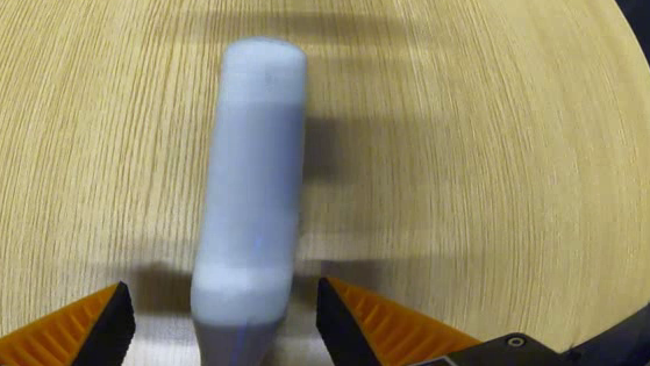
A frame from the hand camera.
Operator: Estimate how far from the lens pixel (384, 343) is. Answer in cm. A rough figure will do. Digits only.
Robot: 11
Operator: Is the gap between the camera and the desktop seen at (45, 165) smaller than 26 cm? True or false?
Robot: True.
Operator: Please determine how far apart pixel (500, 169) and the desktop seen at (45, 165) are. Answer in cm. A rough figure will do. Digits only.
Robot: 25
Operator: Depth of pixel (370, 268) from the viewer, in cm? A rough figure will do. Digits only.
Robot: 18
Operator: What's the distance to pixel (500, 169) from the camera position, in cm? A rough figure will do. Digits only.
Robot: 20
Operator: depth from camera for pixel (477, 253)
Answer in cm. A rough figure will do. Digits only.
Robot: 19
